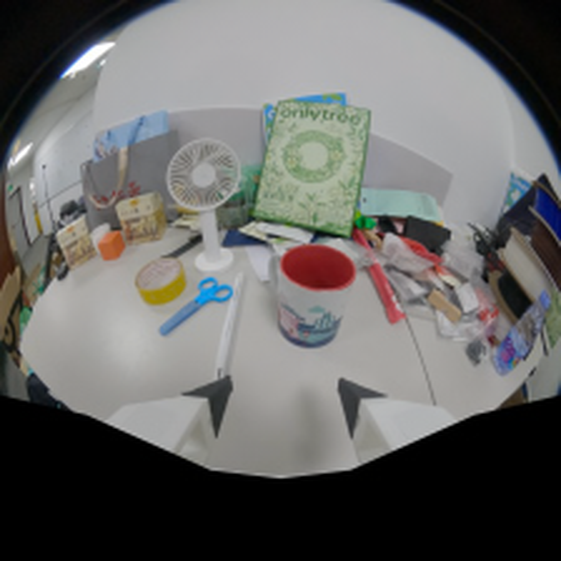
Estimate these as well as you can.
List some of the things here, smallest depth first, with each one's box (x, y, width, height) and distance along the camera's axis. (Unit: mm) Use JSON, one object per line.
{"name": "white pen", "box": [215, 273, 28, 105], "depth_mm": 254}
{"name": "white handheld fan", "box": [168, 138, 72, 135], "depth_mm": 263}
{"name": "red and white mug", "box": [270, 245, 86, 103], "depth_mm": 280}
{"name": "clear plastic bag", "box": [403, 298, 33, 23], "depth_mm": 292}
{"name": "clear plastic bag", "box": [386, 265, 42, 38], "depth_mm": 298}
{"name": "blue scissors", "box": [160, 278, 73, 58], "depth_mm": 311}
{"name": "clear plastic bag", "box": [381, 233, 52, 40], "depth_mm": 330}
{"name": "yellow tape roll", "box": [135, 258, 50, 48], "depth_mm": 341}
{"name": "clear plastic bag", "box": [316, 238, 57, 32], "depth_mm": 347}
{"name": "orange cube", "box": [98, 230, 27, 30], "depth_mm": 369}
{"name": "gray paper bag", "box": [80, 130, 98, 100], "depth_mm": 375}
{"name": "small beige box", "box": [115, 193, 53, 52], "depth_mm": 397}

